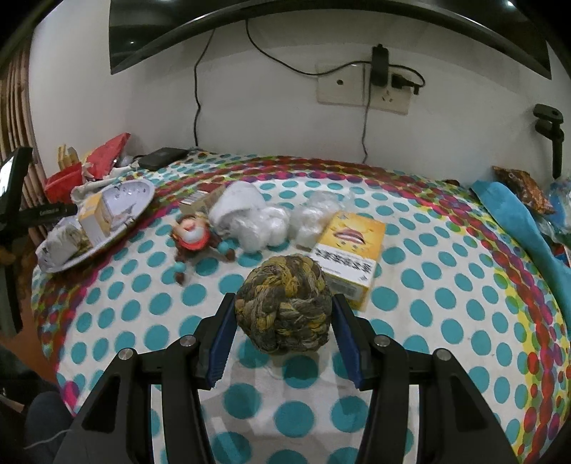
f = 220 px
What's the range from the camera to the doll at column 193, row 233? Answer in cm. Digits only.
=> 18.1
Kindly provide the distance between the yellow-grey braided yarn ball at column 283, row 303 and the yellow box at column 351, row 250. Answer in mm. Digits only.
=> 90
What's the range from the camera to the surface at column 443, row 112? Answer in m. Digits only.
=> 0.270
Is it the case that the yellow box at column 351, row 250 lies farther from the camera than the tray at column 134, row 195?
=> no
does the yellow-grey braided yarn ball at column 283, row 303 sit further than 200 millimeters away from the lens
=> no
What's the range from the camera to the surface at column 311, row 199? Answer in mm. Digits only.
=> 232
